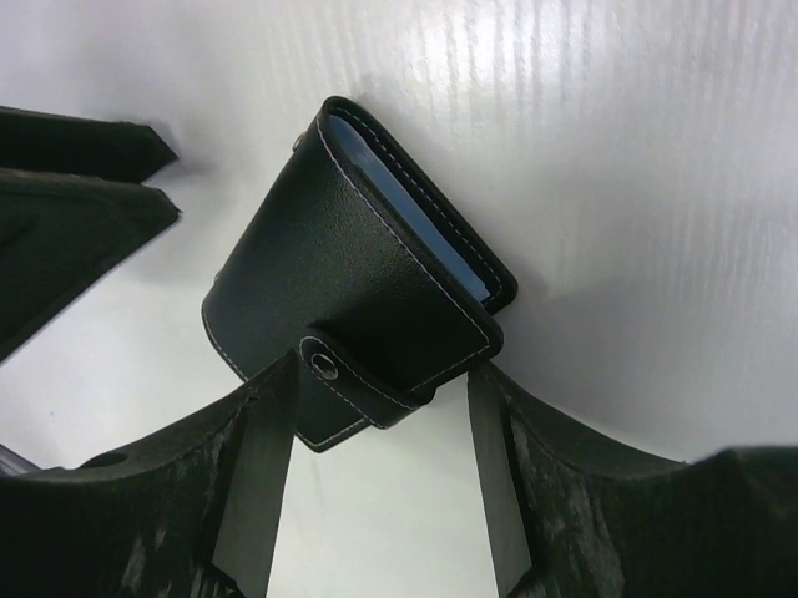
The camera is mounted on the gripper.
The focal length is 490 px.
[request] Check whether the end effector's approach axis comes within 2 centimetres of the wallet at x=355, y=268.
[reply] no
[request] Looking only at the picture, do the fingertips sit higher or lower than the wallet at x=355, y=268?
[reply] lower
